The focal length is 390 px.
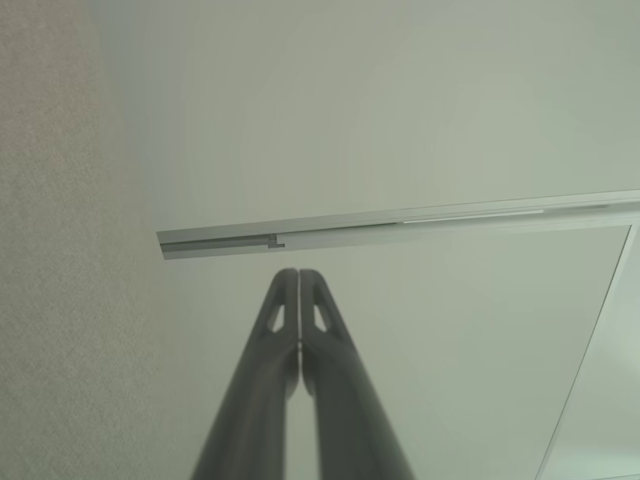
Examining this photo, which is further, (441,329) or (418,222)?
(441,329)

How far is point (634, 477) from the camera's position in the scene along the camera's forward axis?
4.343ft

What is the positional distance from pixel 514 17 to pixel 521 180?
0.955ft

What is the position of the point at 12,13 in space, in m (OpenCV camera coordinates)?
(-0.186, -0.138, 0.225)

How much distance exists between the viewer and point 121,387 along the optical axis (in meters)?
0.298

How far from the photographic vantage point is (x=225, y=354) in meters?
0.923

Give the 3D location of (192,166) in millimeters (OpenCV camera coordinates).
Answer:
(-233, -135, 710)

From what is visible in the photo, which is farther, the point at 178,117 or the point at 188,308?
the point at 188,308

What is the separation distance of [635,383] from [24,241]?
144.8 centimetres

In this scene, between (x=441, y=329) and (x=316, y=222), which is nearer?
(x=316, y=222)

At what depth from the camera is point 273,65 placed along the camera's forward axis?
2.122ft

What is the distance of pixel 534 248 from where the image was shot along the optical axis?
86.3cm

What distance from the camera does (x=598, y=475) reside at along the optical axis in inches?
51.09

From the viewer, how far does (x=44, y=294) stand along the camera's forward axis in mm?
220

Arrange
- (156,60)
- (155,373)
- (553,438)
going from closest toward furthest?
(155,373) → (156,60) → (553,438)

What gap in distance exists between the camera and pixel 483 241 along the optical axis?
846mm

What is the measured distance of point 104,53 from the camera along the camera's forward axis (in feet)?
2.006

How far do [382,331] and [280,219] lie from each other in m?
0.377

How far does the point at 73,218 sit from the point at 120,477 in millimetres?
197

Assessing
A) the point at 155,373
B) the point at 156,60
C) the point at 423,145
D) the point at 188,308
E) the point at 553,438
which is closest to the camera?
the point at 155,373

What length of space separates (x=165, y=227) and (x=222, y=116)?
24.9cm

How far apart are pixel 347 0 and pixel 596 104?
484 mm

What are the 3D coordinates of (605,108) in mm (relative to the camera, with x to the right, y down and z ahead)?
(518, -239, 716)
